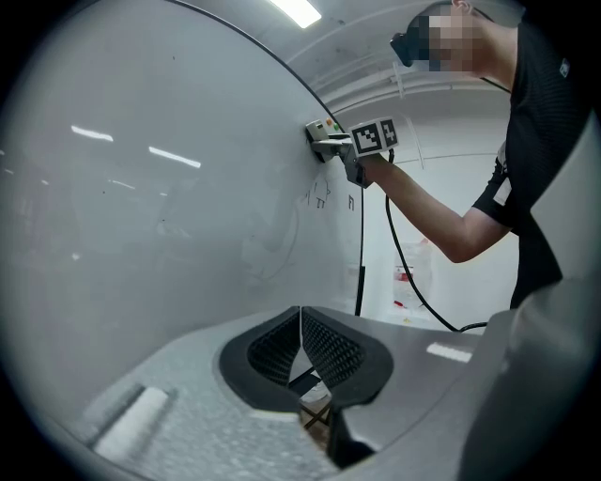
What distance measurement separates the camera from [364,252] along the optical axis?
117.8 cm

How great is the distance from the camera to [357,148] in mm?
255

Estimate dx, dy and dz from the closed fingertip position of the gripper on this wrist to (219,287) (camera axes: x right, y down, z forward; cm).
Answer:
(-12.2, 1.6, 6.8)

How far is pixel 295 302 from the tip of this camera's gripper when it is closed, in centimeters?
19.7

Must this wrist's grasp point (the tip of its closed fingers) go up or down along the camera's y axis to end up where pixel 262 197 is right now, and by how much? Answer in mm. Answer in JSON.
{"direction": "up", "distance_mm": 125}

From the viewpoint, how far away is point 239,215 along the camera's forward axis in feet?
0.676

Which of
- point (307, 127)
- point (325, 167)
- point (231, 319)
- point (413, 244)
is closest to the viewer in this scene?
point (231, 319)

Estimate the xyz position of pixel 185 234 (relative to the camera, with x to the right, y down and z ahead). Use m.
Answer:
(-0.144, -0.005, 0.150)

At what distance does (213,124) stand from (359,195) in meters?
0.610

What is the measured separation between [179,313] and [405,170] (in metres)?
1.670

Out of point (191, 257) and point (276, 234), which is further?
point (276, 234)

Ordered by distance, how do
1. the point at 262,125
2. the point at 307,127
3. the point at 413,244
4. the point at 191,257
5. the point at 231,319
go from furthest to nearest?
1. the point at 413,244
2. the point at 307,127
3. the point at 262,125
4. the point at 231,319
5. the point at 191,257

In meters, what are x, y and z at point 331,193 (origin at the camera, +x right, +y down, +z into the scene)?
(0.092, -0.136, 0.415)

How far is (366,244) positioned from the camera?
1.185 m

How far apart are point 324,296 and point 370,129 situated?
0.407 meters

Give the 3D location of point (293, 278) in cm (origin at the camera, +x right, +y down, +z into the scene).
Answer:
(-1.5, 8.2, 28.6)

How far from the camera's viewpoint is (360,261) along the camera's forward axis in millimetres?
603

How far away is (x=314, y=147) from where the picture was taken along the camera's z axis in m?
0.329

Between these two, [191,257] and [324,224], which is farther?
[324,224]

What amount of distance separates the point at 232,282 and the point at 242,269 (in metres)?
0.025

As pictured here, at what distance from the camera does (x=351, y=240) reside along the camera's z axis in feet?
1.731

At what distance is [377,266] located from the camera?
3.512ft

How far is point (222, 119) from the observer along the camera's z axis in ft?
0.570

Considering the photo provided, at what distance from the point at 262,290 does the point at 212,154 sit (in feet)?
0.756

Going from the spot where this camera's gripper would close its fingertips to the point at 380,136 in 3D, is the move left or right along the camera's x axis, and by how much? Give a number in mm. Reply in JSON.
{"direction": "right", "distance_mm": 143}

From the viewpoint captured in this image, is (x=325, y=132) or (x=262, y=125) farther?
(x=325, y=132)

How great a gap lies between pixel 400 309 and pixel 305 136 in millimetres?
1127
